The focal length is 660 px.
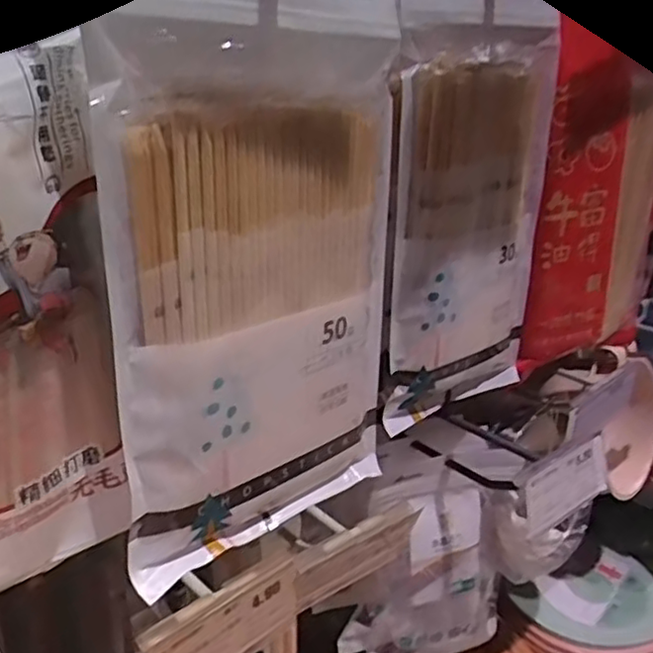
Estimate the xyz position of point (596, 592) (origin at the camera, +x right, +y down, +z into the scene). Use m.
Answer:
(0.392, 0.386, 0.965)

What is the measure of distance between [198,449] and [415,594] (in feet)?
0.913

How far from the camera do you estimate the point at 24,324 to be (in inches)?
10.37

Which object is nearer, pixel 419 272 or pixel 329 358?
pixel 329 358

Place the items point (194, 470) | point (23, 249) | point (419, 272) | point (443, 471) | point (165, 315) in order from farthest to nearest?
point (443, 471), point (419, 272), point (194, 470), point (165, 315), point (23, 249)

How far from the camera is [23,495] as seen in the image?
288 mm

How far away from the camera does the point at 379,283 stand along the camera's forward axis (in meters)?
0.392

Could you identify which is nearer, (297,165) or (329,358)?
(297,165)

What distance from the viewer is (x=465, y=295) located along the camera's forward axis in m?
0.428

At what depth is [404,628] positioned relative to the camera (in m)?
0.548

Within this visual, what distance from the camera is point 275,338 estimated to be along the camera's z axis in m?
0.327

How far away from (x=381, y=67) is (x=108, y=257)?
7.04 inches

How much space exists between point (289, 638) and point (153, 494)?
21.7 cm

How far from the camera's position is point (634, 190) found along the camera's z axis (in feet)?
1.626

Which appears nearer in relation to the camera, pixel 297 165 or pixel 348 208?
pixel 297 165

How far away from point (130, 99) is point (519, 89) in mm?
239

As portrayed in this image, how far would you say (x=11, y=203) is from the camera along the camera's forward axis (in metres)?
0.248

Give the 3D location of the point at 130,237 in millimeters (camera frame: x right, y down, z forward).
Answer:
(-80, -36, 269)

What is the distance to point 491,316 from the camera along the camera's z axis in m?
0.459

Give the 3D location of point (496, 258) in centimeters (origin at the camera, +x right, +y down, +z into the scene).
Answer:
(11.2, -4.5, 43.9)

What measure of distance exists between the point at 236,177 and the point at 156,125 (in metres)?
0.041

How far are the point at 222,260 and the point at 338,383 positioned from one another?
0.379ft

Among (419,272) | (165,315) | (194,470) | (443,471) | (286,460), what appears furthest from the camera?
(443,471)
